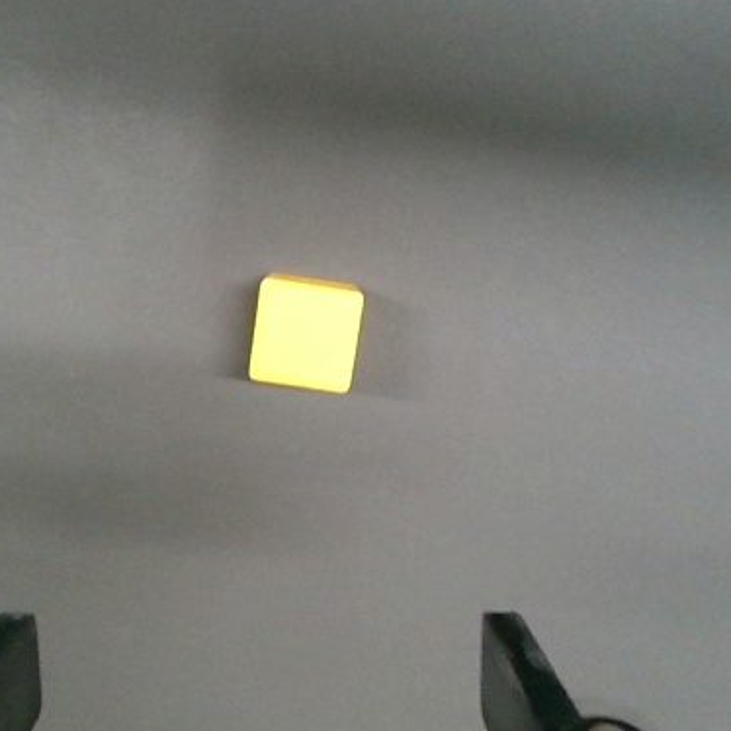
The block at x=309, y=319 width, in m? 0.050 meters
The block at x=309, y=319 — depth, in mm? 368 millimeters
